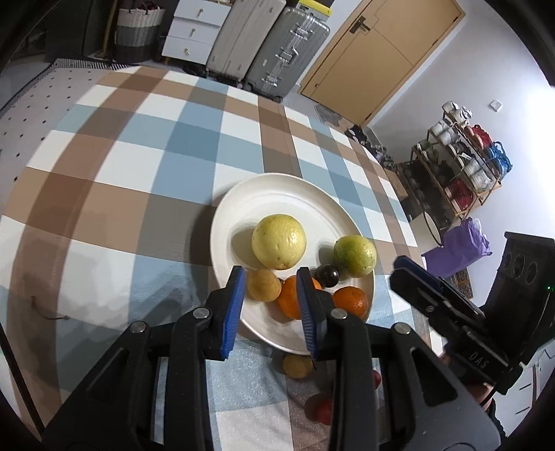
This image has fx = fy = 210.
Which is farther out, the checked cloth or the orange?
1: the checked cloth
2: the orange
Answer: 1: the checked cloth
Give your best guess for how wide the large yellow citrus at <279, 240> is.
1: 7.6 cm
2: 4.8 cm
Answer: 2: 4.8 cm
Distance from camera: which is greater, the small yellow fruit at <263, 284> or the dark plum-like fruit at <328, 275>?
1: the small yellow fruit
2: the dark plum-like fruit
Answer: 2: the dark plum-like fruit
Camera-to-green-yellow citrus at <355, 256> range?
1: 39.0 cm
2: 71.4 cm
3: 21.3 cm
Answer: 3: 21.3 cm
